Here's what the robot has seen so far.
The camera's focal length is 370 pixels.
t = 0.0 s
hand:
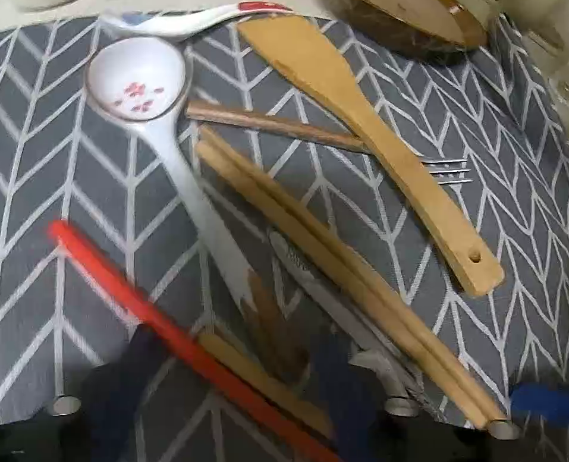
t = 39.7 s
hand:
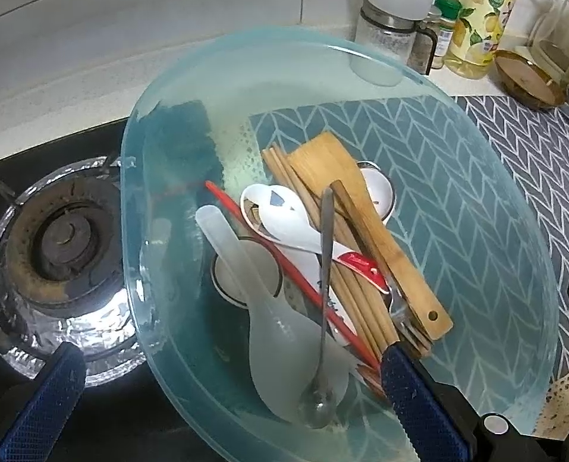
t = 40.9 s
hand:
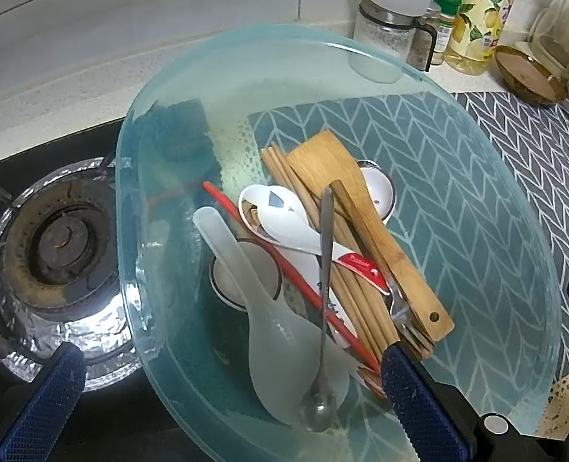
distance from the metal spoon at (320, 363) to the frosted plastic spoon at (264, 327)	5 centimeters
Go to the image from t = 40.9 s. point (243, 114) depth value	36 centimeters
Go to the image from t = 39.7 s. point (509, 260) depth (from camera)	32 centimeters
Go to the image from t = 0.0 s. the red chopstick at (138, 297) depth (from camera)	12 centimeters
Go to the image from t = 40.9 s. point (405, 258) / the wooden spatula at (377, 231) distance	3 centimeters
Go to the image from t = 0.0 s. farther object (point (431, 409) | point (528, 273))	point (528, 273)
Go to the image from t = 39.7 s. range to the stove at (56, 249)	25 centimeters
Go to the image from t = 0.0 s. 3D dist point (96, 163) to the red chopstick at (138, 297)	6 centimeters
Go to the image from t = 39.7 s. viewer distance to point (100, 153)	34 centimeters
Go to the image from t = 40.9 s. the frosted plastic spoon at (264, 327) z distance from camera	24 centimeters
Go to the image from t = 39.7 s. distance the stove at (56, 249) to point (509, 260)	41 centimeters
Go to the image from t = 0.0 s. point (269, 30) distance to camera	20 centimeters
